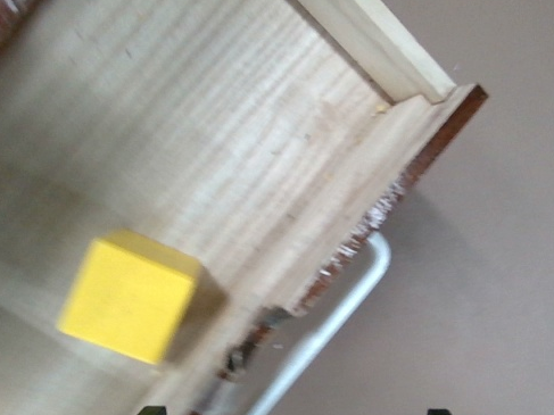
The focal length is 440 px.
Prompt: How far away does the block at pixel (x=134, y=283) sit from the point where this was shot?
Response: 8.2 in.

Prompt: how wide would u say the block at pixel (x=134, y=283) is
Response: 2.0 in.

